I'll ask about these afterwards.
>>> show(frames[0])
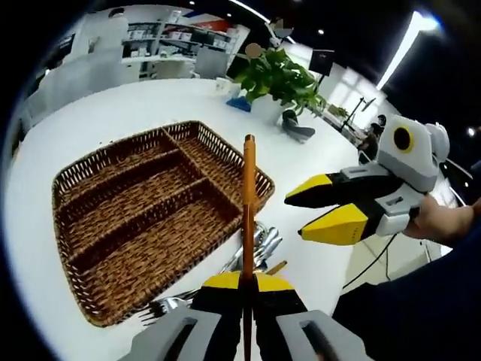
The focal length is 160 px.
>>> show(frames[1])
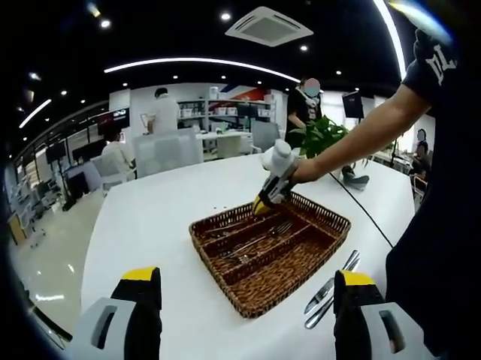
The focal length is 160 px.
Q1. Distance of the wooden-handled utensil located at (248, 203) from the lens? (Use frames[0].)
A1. Looks like 4.2 inches.

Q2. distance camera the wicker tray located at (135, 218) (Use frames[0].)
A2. The wicker tray located at (135, 218) sits about 6.2 inches away.

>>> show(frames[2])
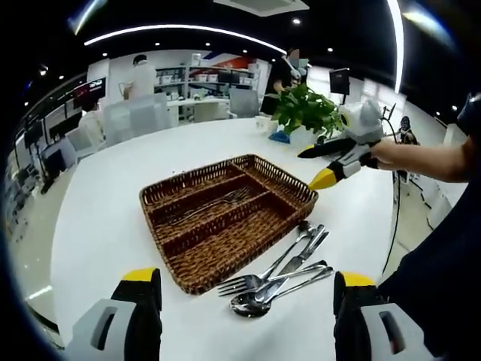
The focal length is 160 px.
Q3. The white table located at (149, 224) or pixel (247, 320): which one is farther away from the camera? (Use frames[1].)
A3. The white table located at (149, 224) is more distant.

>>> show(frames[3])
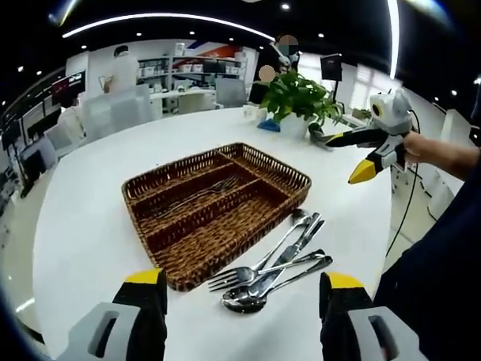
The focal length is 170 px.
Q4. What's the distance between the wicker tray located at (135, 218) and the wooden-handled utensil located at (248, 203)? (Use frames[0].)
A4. The distance is about 5.9 inches.

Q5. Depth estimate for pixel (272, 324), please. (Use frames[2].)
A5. Depth: 6.7 inches.

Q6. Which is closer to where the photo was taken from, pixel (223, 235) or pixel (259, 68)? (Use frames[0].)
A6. Pixel (223, 235), by the look of it.

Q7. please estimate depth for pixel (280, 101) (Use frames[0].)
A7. Pixel (280, 101) sits about 21.9 inches away.

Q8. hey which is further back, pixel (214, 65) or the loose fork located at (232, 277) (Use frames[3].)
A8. Pixel (214, 65) is further away.

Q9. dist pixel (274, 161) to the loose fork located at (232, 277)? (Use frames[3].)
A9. That's roughly 12.2 inches.

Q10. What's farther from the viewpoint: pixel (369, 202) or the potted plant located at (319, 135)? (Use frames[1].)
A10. The potted plant located at (319, 135) is further.

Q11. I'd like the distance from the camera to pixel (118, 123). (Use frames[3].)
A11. 30.8 inches or so.

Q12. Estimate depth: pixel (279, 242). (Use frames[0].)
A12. Its depth is about 10.7 inches.

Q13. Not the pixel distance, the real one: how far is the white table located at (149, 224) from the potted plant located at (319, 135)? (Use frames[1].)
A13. 29.8 inches

